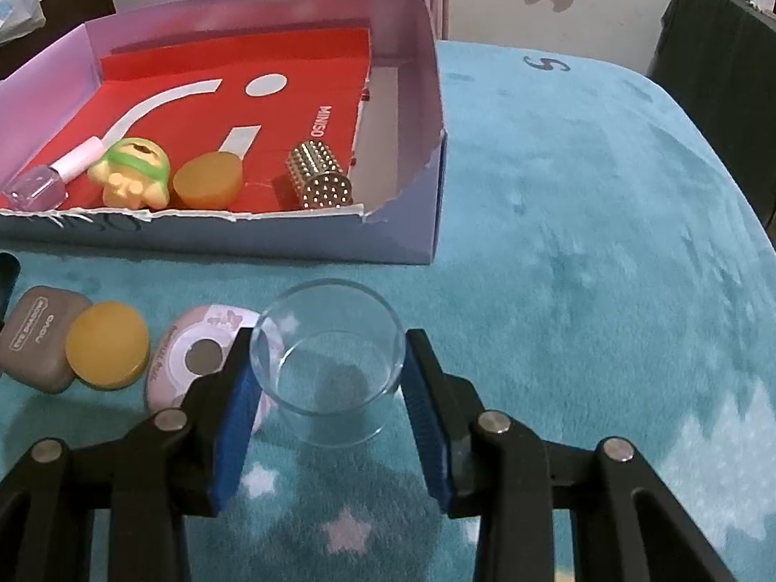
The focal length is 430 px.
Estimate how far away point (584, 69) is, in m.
0.322
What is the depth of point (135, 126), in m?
0.298
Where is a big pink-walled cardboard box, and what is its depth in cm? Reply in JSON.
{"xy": [389, 224], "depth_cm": 16.2}
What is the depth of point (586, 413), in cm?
12.9
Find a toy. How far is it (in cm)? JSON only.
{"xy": [132, 173], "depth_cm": 20.3}
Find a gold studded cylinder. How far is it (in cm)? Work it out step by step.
Location: (319, 180)
Endpoints: (293, 186), (340, 168)
Span in the image = √((340 - 293)² + (186 - 168)²) = 50 px
Physical span ≈ 2.3 cm
Depth = focal length · physical span / span in the image = 430 · 2.3 / 50 = 19.8 cm
